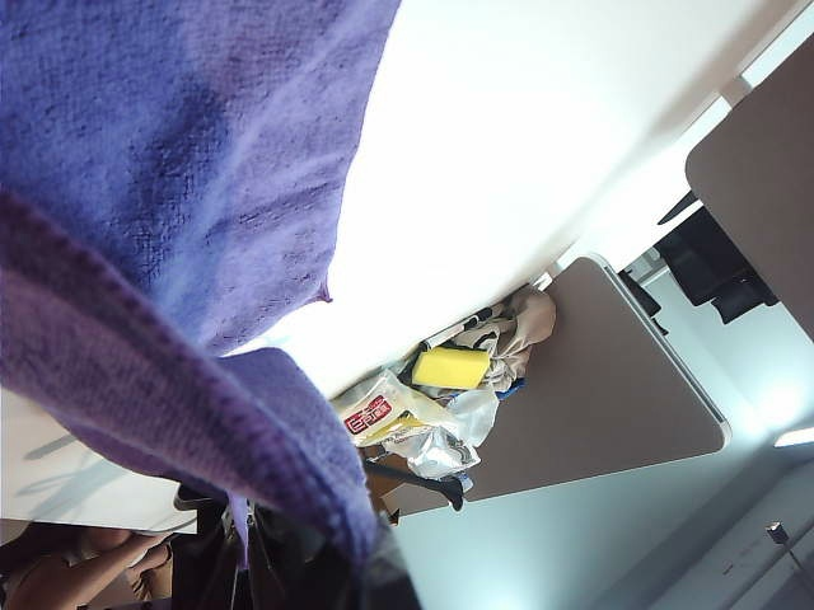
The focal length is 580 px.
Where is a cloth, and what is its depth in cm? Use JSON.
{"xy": [182, 132], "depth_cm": 17.4}
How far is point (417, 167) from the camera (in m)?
0.306
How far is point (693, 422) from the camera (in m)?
0.781
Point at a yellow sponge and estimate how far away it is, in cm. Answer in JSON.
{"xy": [441, 367], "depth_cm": 86.2}
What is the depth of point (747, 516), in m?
5.250
